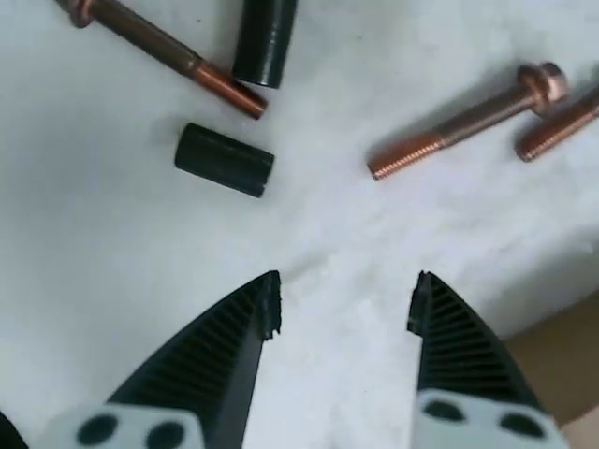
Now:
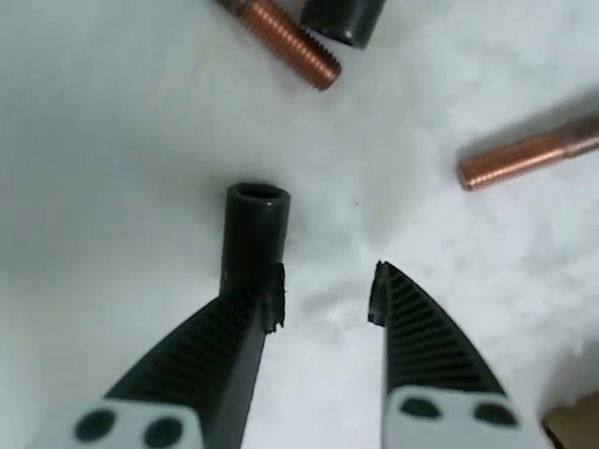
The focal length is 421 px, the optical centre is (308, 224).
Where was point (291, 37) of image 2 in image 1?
[228, 88]
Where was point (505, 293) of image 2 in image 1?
[426, 255]
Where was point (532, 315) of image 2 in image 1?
[451, 271]
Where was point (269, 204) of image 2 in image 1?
moved
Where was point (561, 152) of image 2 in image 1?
[438, 145]
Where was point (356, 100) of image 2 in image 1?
[284, 123]
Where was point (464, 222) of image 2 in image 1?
[383, 204]
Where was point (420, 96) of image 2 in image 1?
[331, 115]
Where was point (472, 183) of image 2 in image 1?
[380, 174]
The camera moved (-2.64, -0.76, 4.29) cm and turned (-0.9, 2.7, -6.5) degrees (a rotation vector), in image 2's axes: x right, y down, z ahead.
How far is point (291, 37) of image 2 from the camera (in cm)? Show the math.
Same point in image 1: (228, 88)
Lens distortion: small
Without the rotation = (228, 88) rotated by (0.9, -2.7, 6.5) degrees = (223, 70)
Shift in x = 223 - 291 = -68 px
Pixels from centre = 223 - 308 = -85 px
Depth = (focal length · move right - pixels from centre · move ahead) / shift = (421 · (-2.64) - (-85) · 4.29) / (-68) = (-1111.44 - (-364.65)) / (-68) = -746.79 / (-68) = 11.0 cm
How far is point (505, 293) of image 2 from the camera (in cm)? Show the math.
Same point in image 1: (426, 255)
Lens distortion: small
Without the rotation = (426, 255) rotated by (0.9, -2.7, 6.5) degrees = (401, 260)
Shift in x = 401 - 505 = -104 px
Pixels from centre = 401 - 308 = 93 px
Depth = (focal length · move right - pixels from centre · move ahead) / shift = (421 · (-2.64) - 93 · 4.29) / (-104) = (-1111.44 - 398.97) / (-104) = -1510.41 / (-104) = 14.5 cm
